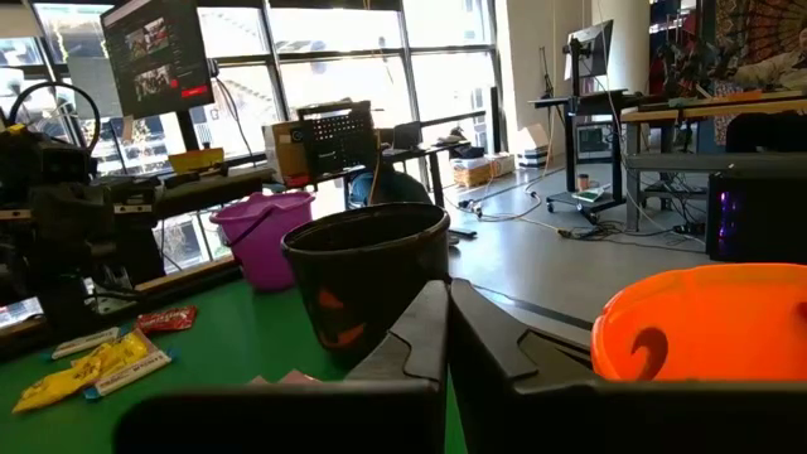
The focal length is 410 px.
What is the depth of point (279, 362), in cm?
45.1
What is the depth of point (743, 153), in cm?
238.6
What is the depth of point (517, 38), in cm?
475.9
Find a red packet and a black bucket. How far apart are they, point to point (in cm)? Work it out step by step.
Red packet: pixel (172, 320), depth ≈ 58.1 cm
Black bucket: pixel (366, 254), depth ≈ 35.2 cm
Offset across the image ≈ 32.3 cm
Depth offset = 58.1 - 35.2 = 22.9 cm
Distance = sqrt(offset across the image^2 + depth offset^2) = sqrt(32.3^2 + 22.9^2) = 39.6 cm
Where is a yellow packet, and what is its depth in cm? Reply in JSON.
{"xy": [68, 380], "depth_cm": 46.4}
